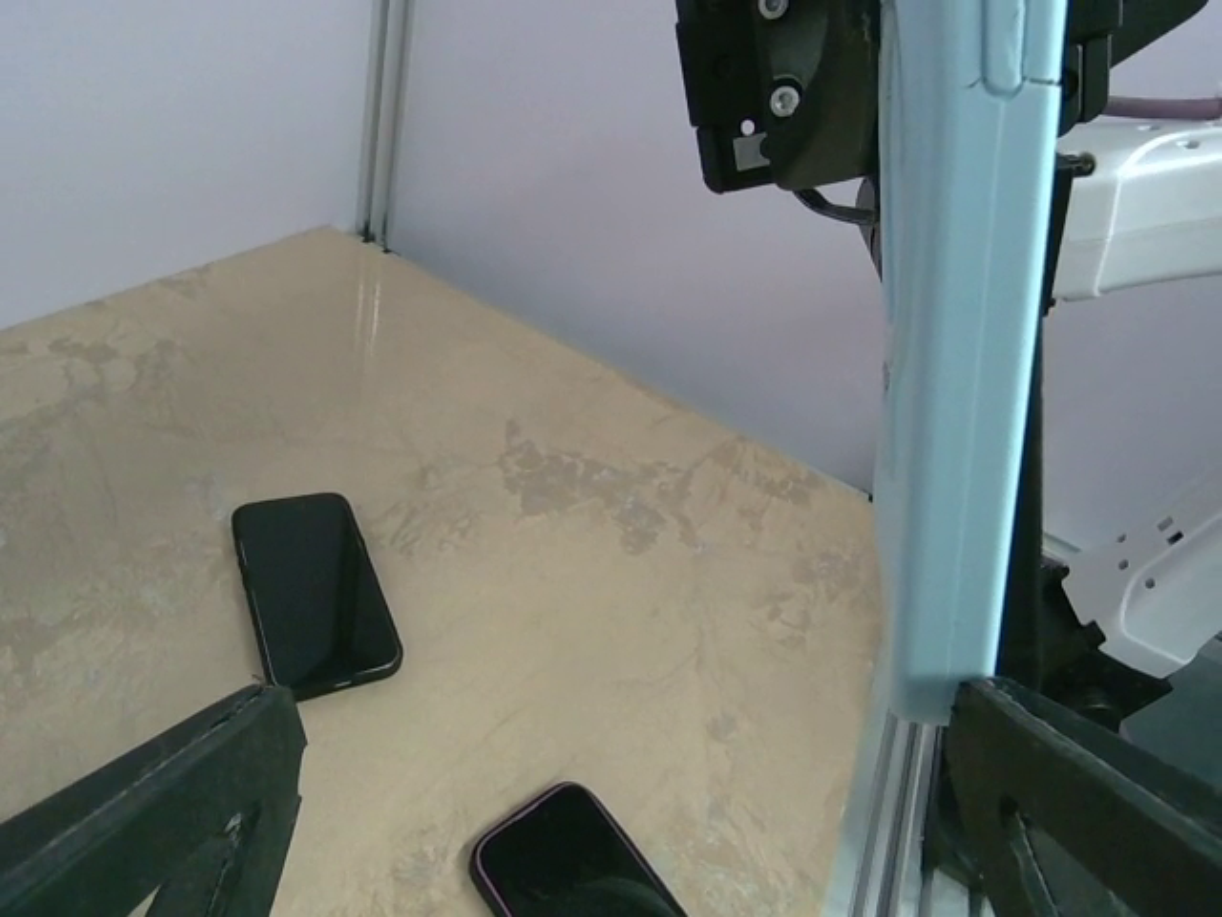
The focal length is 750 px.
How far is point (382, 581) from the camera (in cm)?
49.1
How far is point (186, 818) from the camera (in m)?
0.071
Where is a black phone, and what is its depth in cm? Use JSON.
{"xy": [319, 612], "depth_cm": 44.7}
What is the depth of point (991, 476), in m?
0.086
